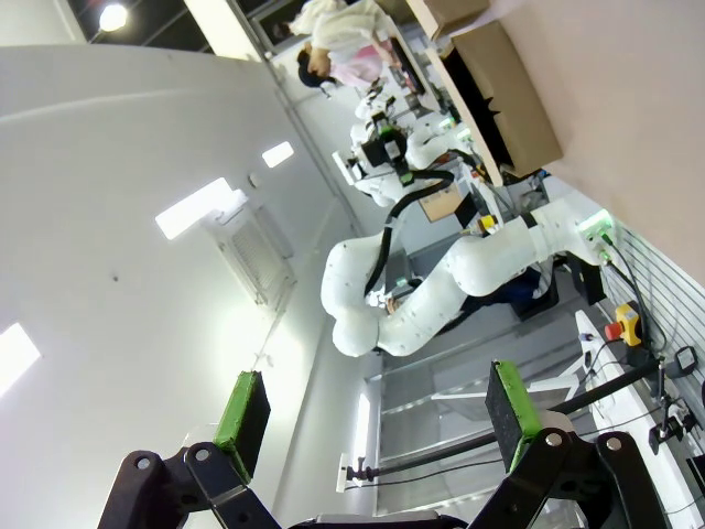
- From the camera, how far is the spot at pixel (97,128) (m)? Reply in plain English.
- The distance from the camera to the spot at pixel (97,128) comes out to 2.05 metres.
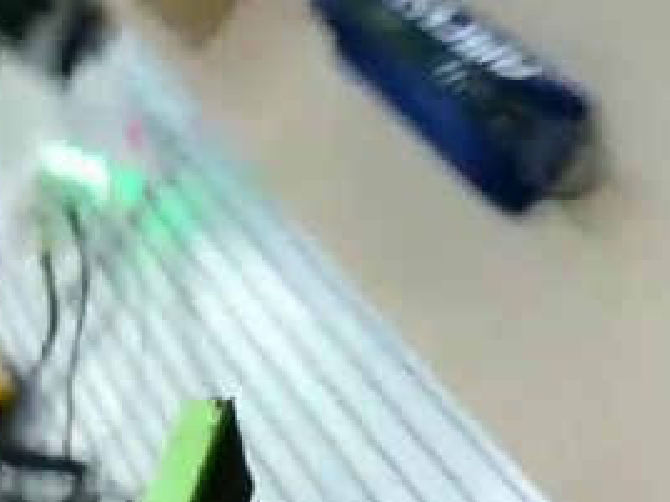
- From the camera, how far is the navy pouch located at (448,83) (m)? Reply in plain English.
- The distance from the camera to the navy pouch located at (448,83) comes out to 0.48 metres.
